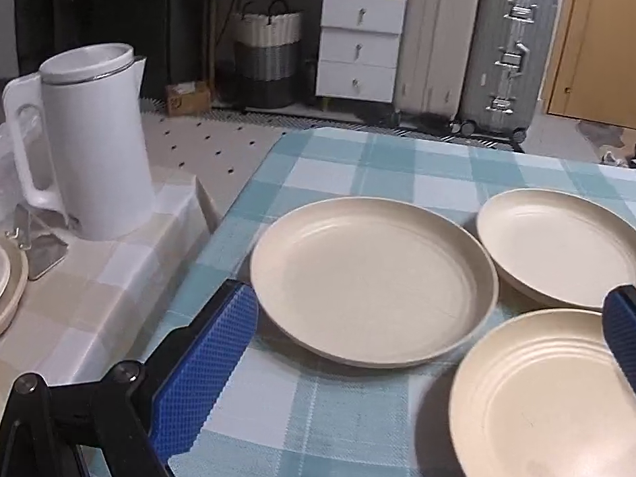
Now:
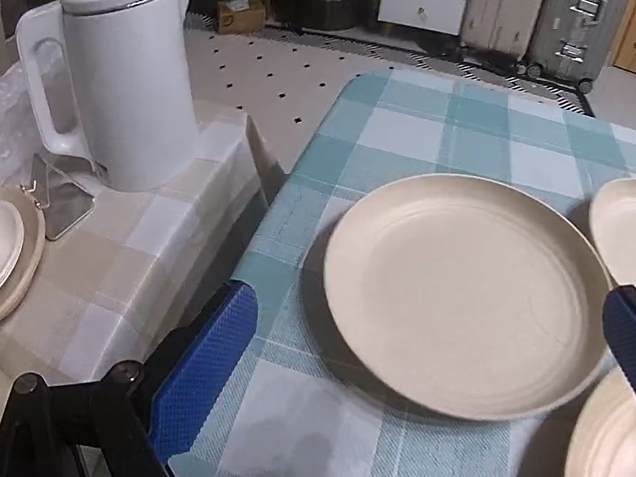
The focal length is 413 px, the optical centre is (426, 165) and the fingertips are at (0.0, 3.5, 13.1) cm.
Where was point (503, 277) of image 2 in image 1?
[401, 271]
